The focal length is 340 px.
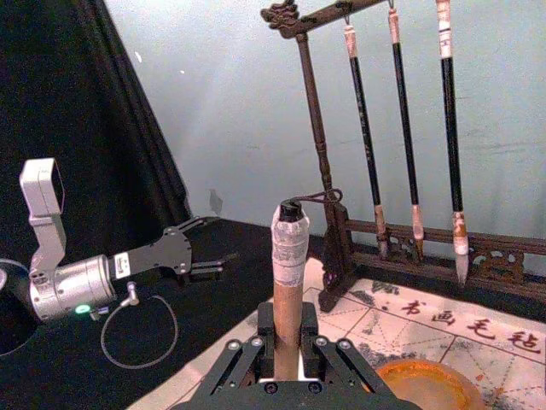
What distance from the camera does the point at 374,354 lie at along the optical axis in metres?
0.353

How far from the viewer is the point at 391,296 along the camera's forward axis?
1.411 ft

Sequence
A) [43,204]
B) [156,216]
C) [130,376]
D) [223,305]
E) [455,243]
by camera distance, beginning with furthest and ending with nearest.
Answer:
[156,216]
[223,305]
[130,376]
[455,243]
[43,204]

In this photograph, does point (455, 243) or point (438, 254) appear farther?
point (438, 254)

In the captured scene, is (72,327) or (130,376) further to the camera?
(72,327)

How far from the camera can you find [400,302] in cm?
41.6

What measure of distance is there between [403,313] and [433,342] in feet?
0.169

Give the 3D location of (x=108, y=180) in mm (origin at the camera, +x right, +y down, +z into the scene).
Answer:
(-441, -67, 909)

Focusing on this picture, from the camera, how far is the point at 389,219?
53.1 cm

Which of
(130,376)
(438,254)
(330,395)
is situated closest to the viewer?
(330,395)

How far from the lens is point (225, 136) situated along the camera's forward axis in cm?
75.2

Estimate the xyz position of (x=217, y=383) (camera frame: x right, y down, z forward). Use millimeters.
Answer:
(-18, 59, 111)

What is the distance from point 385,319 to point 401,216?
17.8 centimetres

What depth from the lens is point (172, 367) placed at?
16.55 inches

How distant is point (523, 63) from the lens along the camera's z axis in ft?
1.107

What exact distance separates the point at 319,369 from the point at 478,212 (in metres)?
0.390

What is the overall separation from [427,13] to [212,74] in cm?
44.3

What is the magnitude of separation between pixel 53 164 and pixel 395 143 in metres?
0.413

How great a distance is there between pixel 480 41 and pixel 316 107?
185 mm

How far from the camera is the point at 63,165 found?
845 millimetres

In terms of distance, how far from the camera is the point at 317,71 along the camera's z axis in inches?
20.37

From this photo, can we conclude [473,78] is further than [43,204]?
Yes

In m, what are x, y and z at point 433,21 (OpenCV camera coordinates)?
(0.185, -0.208, 0.378)
